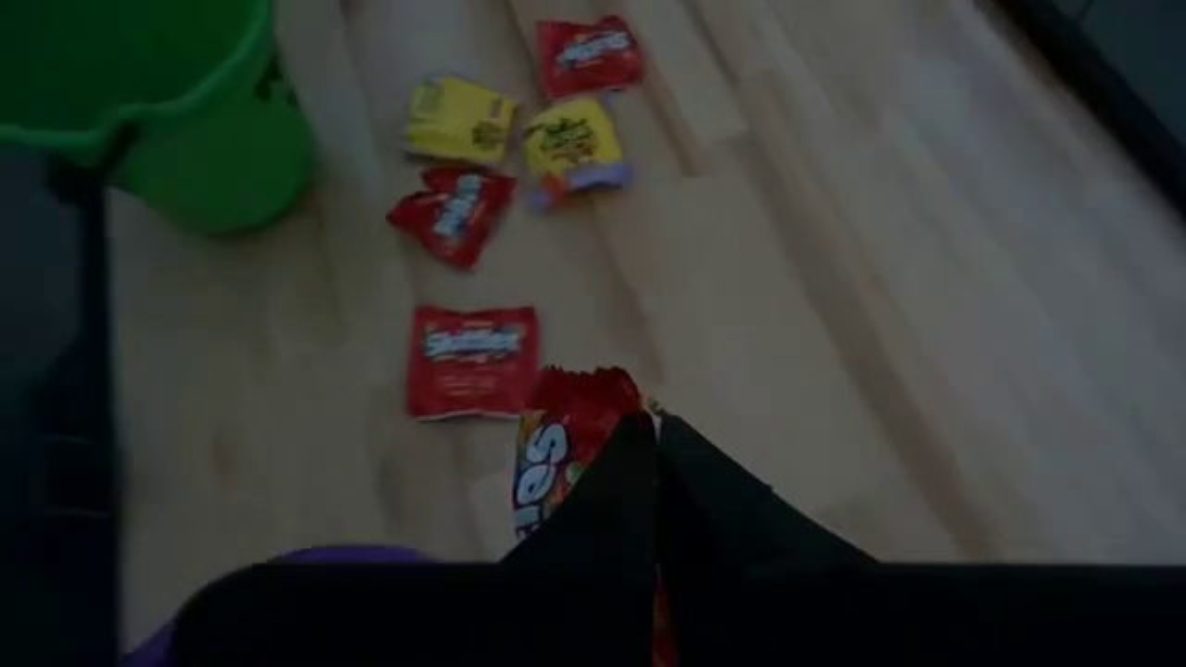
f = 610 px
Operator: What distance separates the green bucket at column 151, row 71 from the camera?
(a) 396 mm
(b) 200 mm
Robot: a
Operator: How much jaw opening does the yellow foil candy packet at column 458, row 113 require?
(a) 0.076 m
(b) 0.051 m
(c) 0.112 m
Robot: a
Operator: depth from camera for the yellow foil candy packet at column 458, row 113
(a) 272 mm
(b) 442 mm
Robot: b
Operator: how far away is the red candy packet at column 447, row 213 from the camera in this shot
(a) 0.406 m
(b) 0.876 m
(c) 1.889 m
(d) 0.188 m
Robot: a
